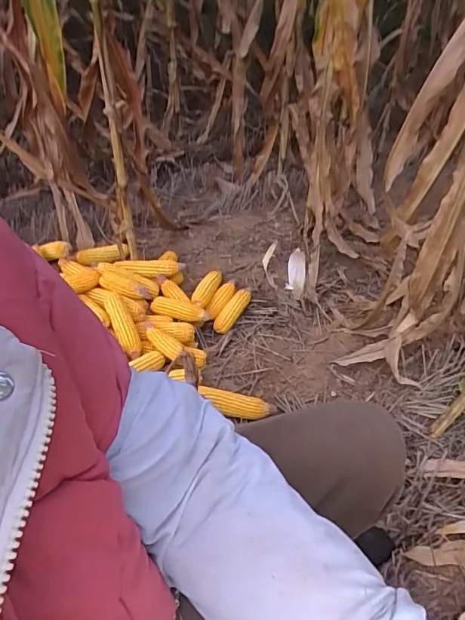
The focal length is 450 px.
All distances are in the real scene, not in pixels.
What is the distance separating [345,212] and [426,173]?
0.560 m

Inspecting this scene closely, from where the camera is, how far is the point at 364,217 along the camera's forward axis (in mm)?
1689

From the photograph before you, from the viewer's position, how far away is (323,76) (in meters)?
1.293

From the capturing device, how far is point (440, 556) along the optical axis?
0.802 meters

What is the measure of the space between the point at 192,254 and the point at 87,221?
46.5 cm

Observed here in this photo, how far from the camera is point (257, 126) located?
8.466ft

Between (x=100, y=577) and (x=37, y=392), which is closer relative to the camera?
(x=37, y=392)

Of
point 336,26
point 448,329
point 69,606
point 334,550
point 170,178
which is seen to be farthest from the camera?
point 170,178

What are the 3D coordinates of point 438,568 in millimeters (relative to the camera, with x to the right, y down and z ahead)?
(369, 464, 799)

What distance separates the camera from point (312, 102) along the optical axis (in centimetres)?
150.1

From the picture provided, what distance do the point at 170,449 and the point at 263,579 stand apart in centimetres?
10.9

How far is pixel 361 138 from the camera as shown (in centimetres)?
203.9

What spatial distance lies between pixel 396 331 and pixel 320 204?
60.7 cm

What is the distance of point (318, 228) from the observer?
144.0 centimetres

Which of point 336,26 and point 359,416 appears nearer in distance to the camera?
point 359,416

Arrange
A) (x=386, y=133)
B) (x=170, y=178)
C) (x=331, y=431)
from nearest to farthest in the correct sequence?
(x=331, y=431) < (x=170, y=178) < (x=386, y=133)

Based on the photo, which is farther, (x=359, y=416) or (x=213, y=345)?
(x=213, y=345)

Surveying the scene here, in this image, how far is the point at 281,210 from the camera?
168.0 centimetres

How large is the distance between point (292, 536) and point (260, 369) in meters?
0.866

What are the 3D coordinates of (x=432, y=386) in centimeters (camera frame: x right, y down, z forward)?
(49.7, 19.1, 110.7)

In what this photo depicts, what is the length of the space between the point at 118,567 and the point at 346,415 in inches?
12.92

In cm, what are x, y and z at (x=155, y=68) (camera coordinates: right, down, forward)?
(-44.1, -139.1, 255.9)

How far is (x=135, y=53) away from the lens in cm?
215.2
